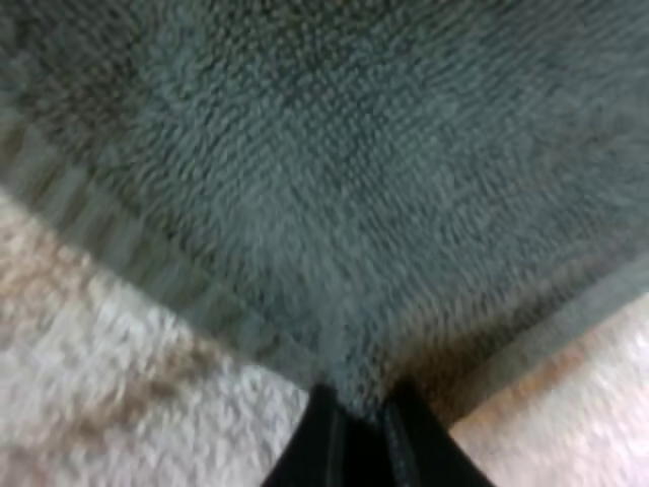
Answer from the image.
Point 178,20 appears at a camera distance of 91 mm.
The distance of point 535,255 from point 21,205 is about 85 mm.
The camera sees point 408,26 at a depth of 98 mm.
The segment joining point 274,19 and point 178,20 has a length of 14 mm.
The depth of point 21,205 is 95 mm.
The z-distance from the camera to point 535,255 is 110 mm.
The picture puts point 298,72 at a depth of 97 mm.
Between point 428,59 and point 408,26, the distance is 6 mm.
